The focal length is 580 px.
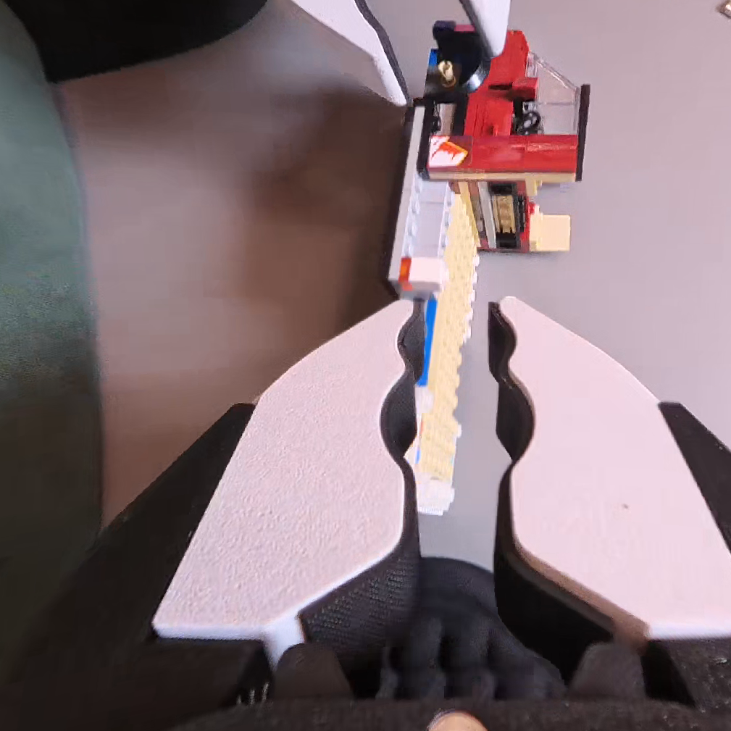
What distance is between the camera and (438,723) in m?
0.052

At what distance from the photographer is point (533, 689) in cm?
18.1

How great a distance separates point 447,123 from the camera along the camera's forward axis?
7.84 inches

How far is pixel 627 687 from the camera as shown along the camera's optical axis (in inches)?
2.16

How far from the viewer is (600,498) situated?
0.075m

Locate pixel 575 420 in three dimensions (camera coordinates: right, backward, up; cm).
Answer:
(3.4, -8.7, -0.9)

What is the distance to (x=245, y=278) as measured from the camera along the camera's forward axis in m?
0.276

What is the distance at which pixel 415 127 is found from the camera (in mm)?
195

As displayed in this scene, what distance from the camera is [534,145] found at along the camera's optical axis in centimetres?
18.1

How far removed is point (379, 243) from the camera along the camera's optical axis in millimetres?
259

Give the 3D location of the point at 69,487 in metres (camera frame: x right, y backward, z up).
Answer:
(-0.112, -0.254, -0.047)
